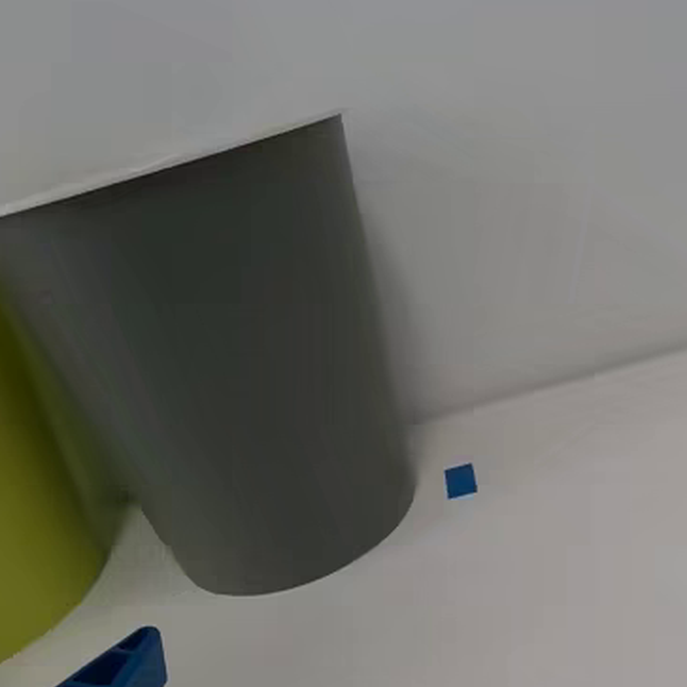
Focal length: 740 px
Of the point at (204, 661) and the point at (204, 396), the point at (204, 661) is lower.
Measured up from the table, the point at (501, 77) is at 8.7in.
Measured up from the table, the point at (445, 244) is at 5.0in.
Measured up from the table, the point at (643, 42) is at 8.6in.
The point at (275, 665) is 0.0in above the table.
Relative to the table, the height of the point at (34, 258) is 8.1in.
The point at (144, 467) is 3.6in above the table.
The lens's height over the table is 9.2in.
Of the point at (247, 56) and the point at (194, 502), the point at (194, 502) is lower.
